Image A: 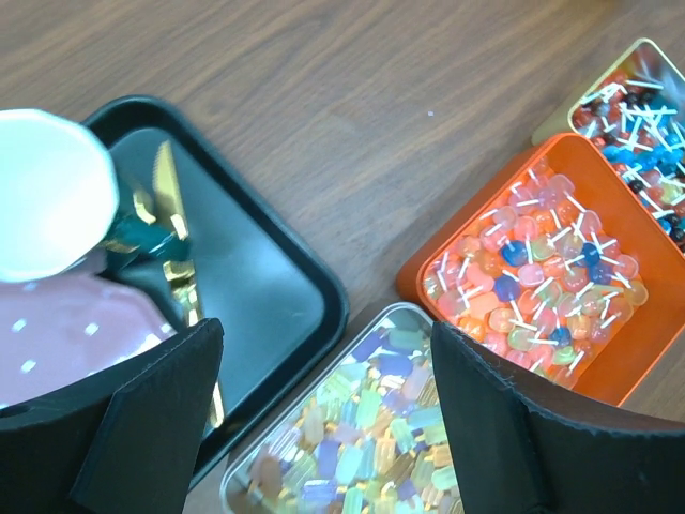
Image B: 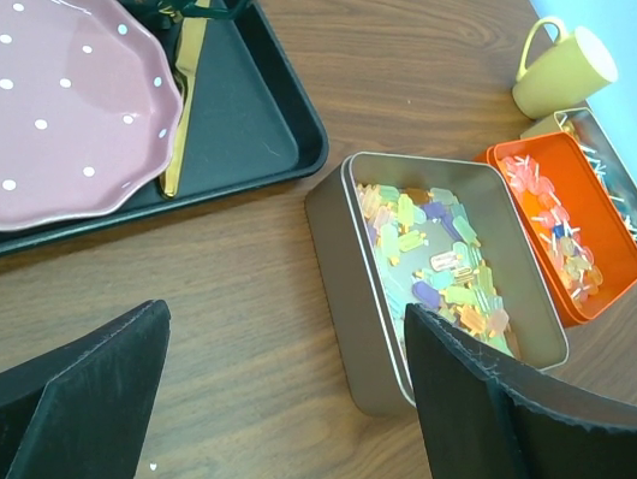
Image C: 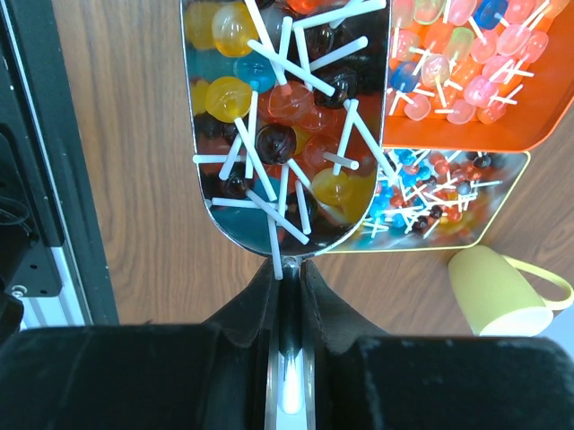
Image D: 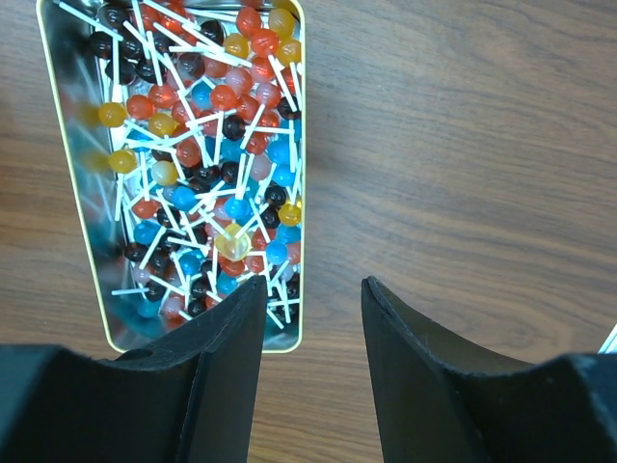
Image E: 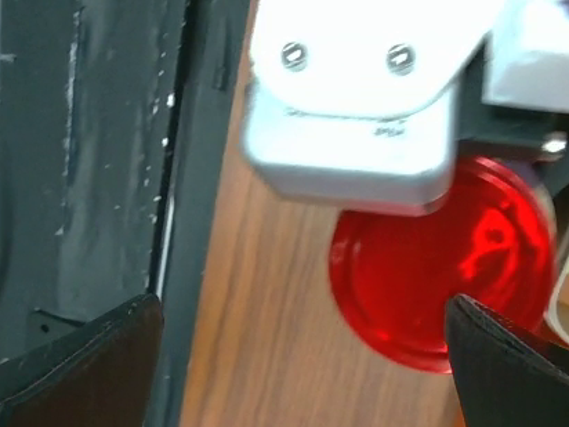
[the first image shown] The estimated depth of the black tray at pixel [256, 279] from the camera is 328 mm.
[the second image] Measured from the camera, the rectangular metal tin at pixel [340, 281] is 334 mm away.
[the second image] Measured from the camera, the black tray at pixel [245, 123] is 371 mm away.
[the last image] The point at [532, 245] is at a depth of 136 mm.
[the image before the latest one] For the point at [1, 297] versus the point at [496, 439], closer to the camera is the point at [496, 439].
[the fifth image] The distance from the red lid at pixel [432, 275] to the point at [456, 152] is 50 mm.
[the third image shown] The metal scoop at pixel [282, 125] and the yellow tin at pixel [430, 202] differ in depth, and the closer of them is the metal scoop.
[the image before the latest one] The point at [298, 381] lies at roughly 303 mm from the camera.
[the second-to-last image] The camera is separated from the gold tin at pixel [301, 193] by 231 mm.
